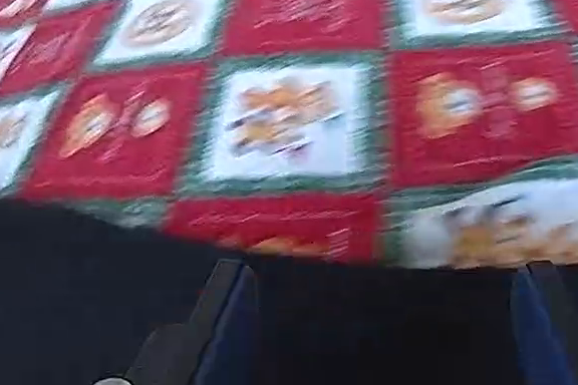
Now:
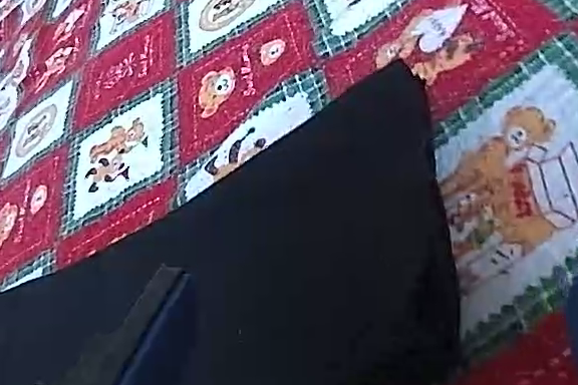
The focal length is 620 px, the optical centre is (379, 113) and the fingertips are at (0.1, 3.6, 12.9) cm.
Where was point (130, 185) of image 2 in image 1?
[303, 175]
